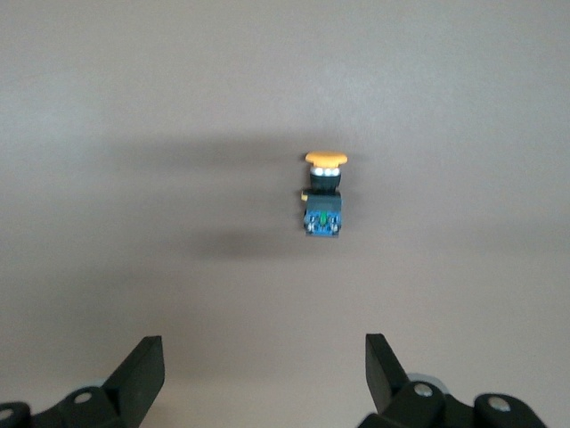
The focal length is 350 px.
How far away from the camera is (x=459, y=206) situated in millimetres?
353

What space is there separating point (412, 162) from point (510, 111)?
10.2cm

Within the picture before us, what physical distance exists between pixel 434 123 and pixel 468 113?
0.033 meters

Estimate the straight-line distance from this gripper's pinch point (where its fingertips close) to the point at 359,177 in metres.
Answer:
0.227

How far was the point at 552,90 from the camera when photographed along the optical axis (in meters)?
0.321

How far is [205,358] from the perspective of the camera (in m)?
0.413

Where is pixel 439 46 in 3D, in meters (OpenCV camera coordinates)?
(0.141, -0.156, 0.315)

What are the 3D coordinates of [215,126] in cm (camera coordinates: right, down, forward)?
(-7.1, -8.9, 34.4)

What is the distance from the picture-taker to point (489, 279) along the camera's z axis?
0.371 metres

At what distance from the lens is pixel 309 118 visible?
33.8 cm

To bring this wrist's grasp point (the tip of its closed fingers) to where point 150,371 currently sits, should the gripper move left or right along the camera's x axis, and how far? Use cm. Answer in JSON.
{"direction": "left", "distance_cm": 4.4}

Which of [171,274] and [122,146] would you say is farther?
[171,274]

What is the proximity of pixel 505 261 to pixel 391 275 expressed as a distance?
12.1cm

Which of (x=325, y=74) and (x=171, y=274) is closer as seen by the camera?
(x=325, y=74)

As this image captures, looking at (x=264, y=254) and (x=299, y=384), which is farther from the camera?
(x=299, y=384)

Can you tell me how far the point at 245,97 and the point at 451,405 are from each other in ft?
0.994

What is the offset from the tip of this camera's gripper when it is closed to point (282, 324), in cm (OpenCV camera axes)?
(0.6, 6.5, 23.2)

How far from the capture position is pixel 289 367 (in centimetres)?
41.0

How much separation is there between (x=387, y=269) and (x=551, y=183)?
183mm

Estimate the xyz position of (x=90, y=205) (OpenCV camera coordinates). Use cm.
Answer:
(-21.3, -1.1, 37.0)

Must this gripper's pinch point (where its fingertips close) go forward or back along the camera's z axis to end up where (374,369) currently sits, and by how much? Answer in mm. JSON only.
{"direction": "back", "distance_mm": 32}

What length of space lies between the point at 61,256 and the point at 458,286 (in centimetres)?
44.4

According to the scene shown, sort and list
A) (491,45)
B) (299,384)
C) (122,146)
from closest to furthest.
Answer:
(491,45) < (122,146) < (299,384)

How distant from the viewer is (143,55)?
32.9 cm

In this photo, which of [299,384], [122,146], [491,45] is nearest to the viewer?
[491,45]

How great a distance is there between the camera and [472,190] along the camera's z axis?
1.141 feet

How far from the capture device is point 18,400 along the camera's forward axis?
1.439ft
